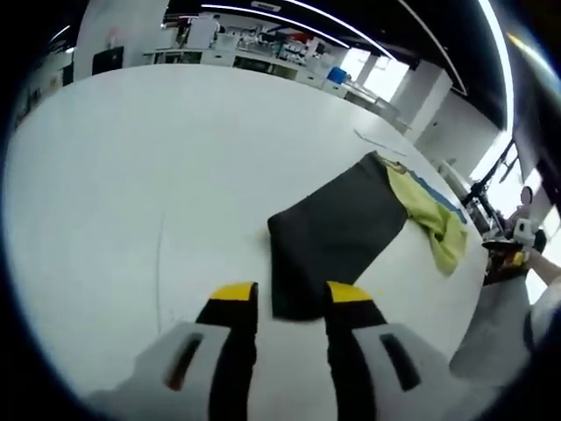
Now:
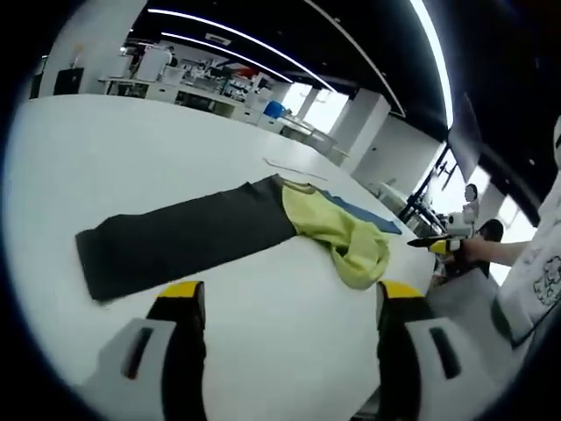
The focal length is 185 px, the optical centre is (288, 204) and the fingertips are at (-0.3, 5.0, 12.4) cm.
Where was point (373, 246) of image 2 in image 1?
[459, 238]
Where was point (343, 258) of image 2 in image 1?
[439, 245]
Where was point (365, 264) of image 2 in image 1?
[455, 254]
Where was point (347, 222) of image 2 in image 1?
[442, 211]
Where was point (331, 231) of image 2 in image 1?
[432, 217]
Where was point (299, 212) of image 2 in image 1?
[405, 195]
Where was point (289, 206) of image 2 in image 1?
[396, 188]
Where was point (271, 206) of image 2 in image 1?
[382, 187]
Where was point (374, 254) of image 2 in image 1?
[459, 246]
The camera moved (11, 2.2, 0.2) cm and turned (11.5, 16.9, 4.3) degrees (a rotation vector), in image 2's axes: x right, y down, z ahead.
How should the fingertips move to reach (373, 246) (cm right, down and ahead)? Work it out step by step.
In image 1: (459, 238)
Lens distortion: too large to triangulate
Depth ~ 32.6 cm
Right of the camera ~ 16.5 cm
Down from the camera ~ 8.3 cm
From the fingertips = (right, down, depth) - fingertips = (16.5, 8.3, 32.6) - (-0.3, 5.0, 12.4) = (16.8, 3.3, 20.2) cm
Between the fingers? no
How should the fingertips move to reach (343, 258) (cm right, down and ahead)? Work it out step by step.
In image 1: (439, 245)
Lens distortion: too large to triangulate
Depth ~ 29.8 cm
Right of the camera ~ 9.3 cm
Down from the camera ~ 9.3 cm
From the fingertips = (right, down, depth) - fingertips = (9.3, 9.3, 29.8) - (-0.3, 5.0, 12.4) = (9.6, 4.3, 17.4) cm
Between the fingers? no
